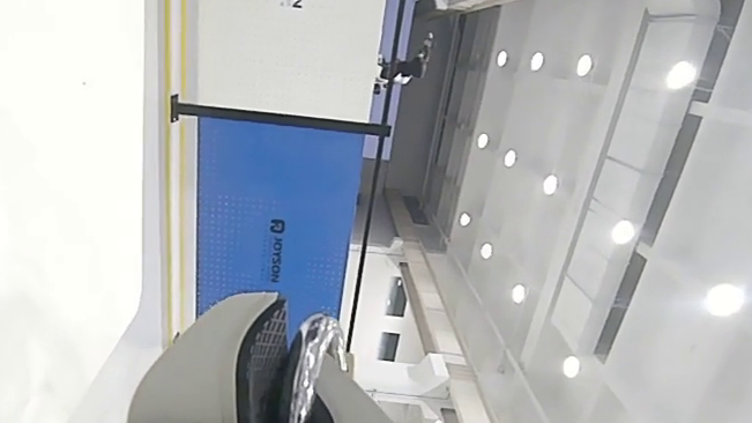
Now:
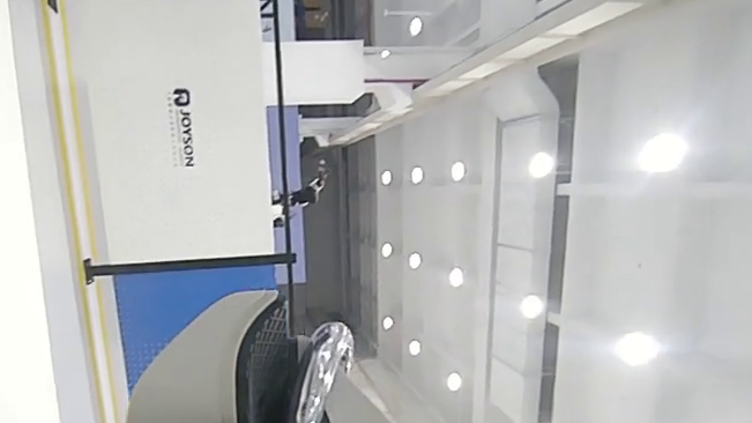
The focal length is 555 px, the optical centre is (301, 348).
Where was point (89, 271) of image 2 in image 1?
[175, 108]
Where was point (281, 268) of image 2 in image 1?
[371, 140]
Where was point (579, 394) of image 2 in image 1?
[646, 334]
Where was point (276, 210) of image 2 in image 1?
[379, 74]
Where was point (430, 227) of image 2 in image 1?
[536, 123]
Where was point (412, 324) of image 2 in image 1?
[490, 225]
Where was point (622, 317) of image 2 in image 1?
[718, 263]
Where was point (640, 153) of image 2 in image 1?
out of view
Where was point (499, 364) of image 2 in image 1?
[571, 285]
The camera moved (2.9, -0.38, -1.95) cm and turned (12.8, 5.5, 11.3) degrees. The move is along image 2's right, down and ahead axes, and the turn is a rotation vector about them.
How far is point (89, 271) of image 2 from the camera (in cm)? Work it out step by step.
Match in image 1: (175, 108)
Lens distortion: small
Without the rotation = (175, 108) rotated by (-12.8, -5.5, -11.3) degrees = (96, 272)
Parallax in x = 96 - 89 = 7 px, too small to triangulate
Estimated depth ≈ 299.7 cm
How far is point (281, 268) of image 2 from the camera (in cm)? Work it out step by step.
Match in image 1: (371, 140)
Lens distortion: small
Without the rotation = (371, 140) rotated by (-12.8, -5.5, -11.3) degrees = (287, 269)
Parallax in x = 287 - 281 = 6 px, too small to triangulate
Estimated depth ≈ 320.0 cm
